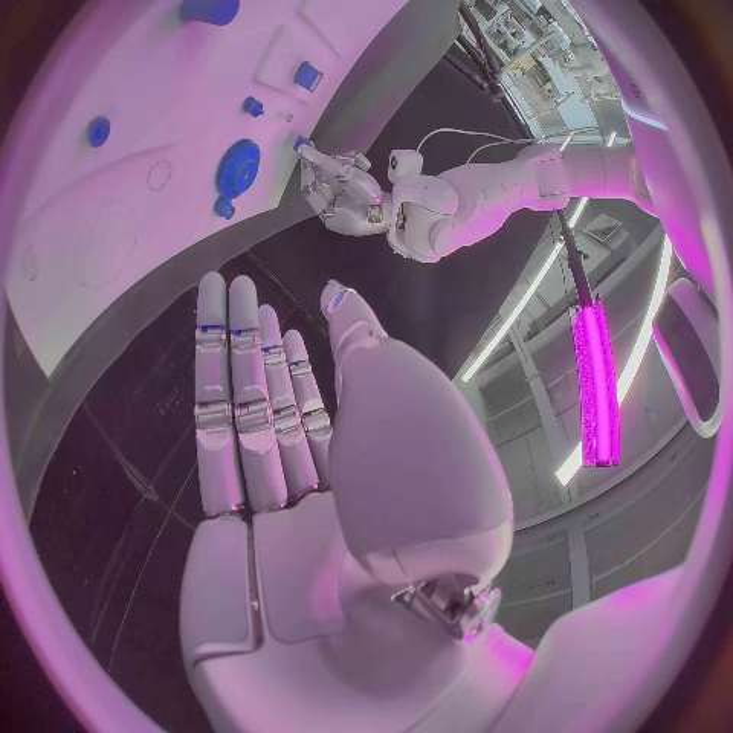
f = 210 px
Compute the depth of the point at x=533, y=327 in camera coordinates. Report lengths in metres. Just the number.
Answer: 2.576
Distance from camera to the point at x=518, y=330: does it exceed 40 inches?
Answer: Yes
